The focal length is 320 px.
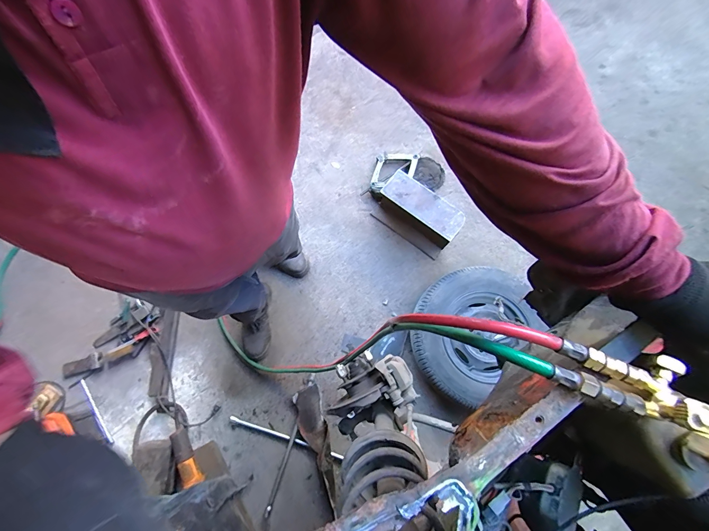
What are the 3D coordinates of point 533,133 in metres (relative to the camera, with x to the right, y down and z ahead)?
(0.139, -0.103, 0.250)

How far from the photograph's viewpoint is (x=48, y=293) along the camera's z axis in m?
1.30

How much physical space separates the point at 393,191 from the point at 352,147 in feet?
1.52

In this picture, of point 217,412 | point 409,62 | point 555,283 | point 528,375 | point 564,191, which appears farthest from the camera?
point 217,412

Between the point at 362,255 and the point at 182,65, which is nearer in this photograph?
the point at 182,65

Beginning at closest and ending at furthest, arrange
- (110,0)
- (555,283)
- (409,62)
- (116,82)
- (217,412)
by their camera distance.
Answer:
(110,0)
(116,82)
(409,62)
(555,283)
(217,412)

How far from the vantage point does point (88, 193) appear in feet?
0.74

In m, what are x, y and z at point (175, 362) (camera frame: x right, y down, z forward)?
(-0.730, 0.397, 1.312)

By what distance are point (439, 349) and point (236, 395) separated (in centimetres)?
82.3

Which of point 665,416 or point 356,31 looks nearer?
point 356,31

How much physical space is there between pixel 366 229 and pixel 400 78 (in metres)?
1.22

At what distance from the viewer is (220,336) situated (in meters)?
1.33

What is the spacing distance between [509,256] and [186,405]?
58.66 inches

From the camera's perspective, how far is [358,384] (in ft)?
2.73

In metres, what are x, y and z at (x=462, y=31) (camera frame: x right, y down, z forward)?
(0.070, -0.152, 0.209)

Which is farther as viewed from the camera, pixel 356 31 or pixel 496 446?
pixel 496 446

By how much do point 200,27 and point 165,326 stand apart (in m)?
1.40

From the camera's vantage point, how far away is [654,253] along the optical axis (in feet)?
0.87

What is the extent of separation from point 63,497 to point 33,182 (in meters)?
0.20

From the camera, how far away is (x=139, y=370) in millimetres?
1374

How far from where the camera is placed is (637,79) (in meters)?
1.65

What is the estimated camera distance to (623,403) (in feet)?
0.92

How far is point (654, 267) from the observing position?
276mm
